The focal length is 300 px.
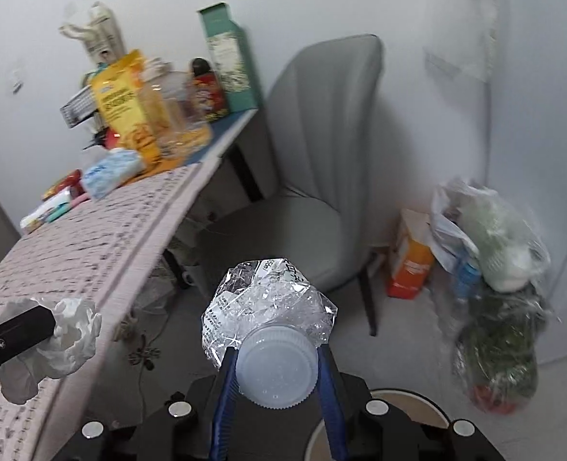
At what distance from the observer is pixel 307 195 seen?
3.185 ft

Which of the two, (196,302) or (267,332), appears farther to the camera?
(196,302)

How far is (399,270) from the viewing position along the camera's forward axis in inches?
39.69

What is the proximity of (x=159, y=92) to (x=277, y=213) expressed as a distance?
51.0 centimetres

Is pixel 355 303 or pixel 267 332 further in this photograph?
pixel 355 303

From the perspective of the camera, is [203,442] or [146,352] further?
[146,352]

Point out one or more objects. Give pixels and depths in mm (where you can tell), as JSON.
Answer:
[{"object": "crushed clear bottle", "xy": [262, 299]}, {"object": "table", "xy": [91, 273], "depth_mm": 323}, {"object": "crumpled tissue", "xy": [55, 347]}]

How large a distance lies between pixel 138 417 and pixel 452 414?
1.177 meters

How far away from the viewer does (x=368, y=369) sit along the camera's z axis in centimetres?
89.7

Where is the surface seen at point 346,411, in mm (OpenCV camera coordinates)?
(18, 50, 70)

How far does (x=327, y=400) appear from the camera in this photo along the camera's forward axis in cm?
8.0

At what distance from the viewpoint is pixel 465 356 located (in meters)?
0.714

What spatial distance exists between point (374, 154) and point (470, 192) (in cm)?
36.8

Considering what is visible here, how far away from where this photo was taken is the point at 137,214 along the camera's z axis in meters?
0.425

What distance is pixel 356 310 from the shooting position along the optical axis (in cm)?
108.6

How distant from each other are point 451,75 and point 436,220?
1.688ft

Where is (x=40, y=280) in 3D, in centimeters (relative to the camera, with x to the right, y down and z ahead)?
(-40.1, 6.5, 36.5)

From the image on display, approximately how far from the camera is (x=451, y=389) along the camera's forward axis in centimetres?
75.6
